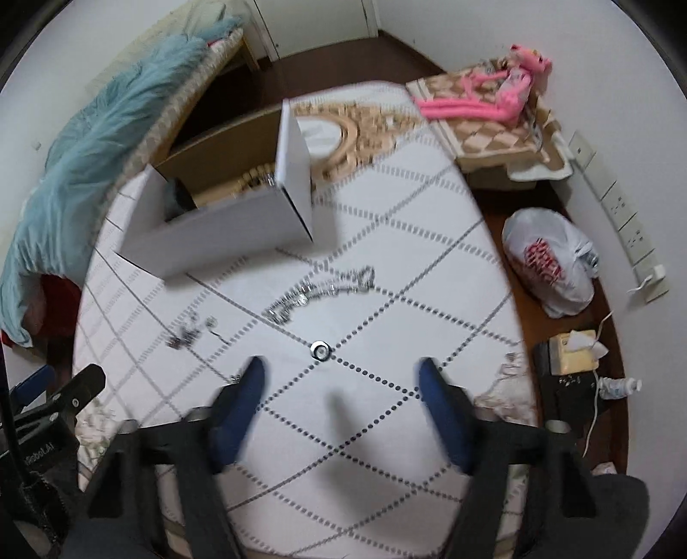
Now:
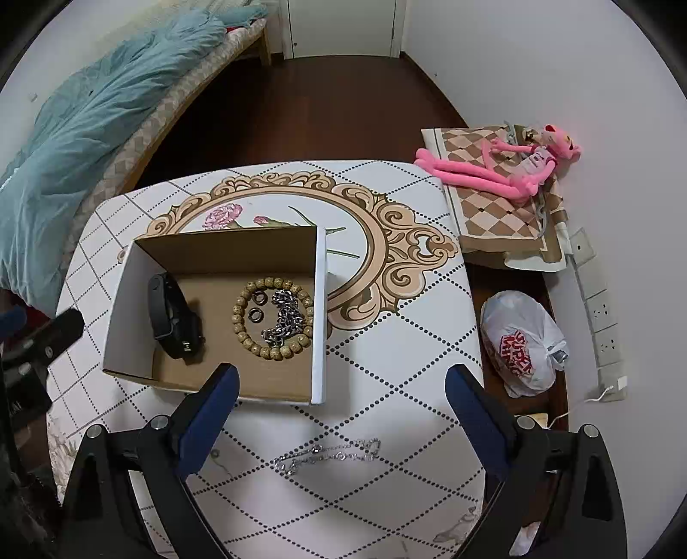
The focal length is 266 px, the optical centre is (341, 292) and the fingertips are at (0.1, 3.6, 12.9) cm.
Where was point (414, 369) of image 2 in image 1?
[396, 201]
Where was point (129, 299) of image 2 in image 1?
[148, 207]
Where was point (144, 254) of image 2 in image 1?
[159, 175]
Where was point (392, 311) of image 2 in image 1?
[367, 166]
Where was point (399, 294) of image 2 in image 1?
[373, 153]
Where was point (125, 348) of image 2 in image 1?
[141, 242]
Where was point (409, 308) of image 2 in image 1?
[383, 160]
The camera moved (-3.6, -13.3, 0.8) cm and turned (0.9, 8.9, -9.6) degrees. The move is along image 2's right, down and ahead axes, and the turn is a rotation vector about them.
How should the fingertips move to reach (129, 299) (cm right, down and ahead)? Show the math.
Same point in image 1: (148, 207)
Lens distortion: too large to triangulate
Depth ≈ 17.8 cm
Right of the camera ≈ -18.6 cm
Down from the camera ≈ 0.7 cm
From the fingertips = (right, down, depth) − fingertips = (-18.6, 0.7, 17.8) − (0.1, 3.6, 12.9) = (-18.7, -2.9, 4.9) cm
If I closed now, would that point be between the fingertips? no
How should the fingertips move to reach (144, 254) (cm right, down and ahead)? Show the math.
Same point in image 1: (159, 175)
Lens distortion: too large to triangulate
Depth ≈ 19.7 cm
Right of the camera ≈ -18.5 cm
Down from the camera ≈ -3.6 cm
From the fingertips = (right, down, depth) − fingertips = (-18.5, -3.6, 19.7) − (0.1, 3.6, 12.9) = (-18.6, -7.2, 6.8) cm
If I closed now, would that point be between the fingertips? no
